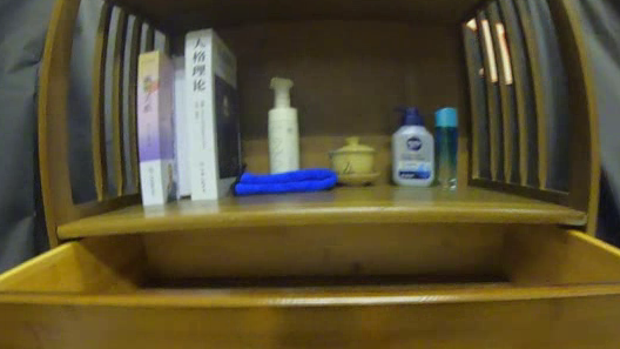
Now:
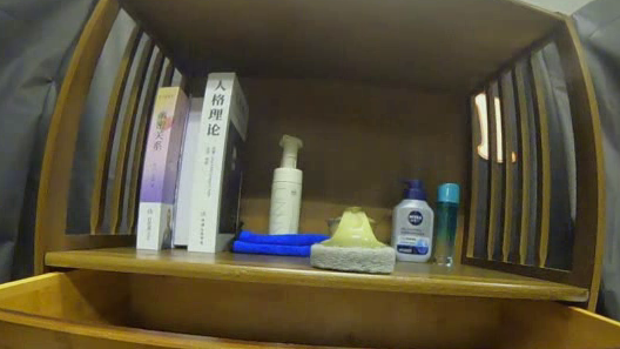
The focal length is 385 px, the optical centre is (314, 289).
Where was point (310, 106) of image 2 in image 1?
[298, 46]
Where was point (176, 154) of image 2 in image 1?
[168, 112]
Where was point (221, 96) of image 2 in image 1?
[201, 53]
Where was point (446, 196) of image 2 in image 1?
[444, 121]
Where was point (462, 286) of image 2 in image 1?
[461, 213]
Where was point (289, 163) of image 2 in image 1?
[282, 104]
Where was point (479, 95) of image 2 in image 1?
[469, 21]
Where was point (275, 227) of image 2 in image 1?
[276, 165]
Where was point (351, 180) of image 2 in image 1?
[348, 111]
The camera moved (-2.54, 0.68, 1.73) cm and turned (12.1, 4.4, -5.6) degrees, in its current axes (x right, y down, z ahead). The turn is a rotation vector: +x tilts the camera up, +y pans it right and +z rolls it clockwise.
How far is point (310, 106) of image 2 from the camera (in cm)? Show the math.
Match in image 1: (298, 46)
Lens distortion: too large to triangulate
Depth by eye: about 59.4 cm
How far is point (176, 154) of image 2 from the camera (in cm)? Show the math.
Match in image 1: (168, 112)
Lens distortion: too large to triangulate
Depth by eye: about 43.1 cm
